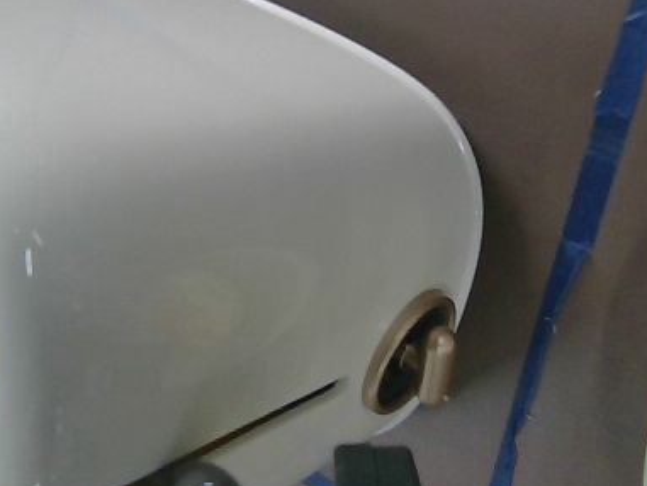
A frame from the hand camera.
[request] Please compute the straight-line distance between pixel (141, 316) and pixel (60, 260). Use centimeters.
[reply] ~1.9 centimeters
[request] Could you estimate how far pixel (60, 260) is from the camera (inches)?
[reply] 5.5 inches from the camera.
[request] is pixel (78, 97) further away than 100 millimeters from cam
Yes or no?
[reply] Yes
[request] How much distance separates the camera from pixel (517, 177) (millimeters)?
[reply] Approximately 241 millimeters.
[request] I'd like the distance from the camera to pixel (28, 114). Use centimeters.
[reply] 15.1 centimeters or so.
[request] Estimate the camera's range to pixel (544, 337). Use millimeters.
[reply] Looks like 247 millimeters.
